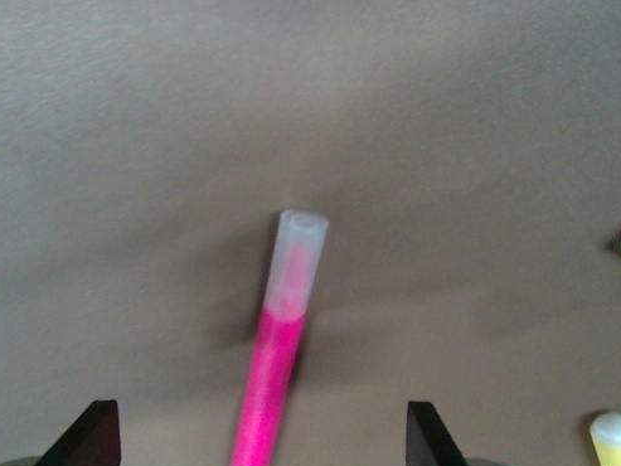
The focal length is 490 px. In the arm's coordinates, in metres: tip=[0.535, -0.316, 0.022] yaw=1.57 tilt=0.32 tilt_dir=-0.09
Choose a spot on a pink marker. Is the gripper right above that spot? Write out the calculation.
Pink marker: pixel (302, 229)
Going straight down, the gripper lands at: (268, 377)
Error right in the image ≈ 0.014 m
Error up in the image ≈ 0.062 m
Image right, in the arm's axes = (cos(yaw), sin(yaw)) = (cos(1.57), sin(1.57)) = (0.001, 1.000)
Image up, in the arm's axes = (-sin(yaw), cos(yaw)) = (-1.000, 0.001)
Move = error right · image right + error up · image up = 0.014 · (0.001, 1.000) + 0.062 · (-1.000, 0.001) = (-0.062, 0.014) m
New position = tip + move = (0.535, -0.316) + (-0.062, 0.014) = (0.473, -0.302) m
Length of the move = √((-0.062)² + 0.014²) = 0.064 m
Lined up (within 0.02 m)? 0.064 ≥ 0.02, so no
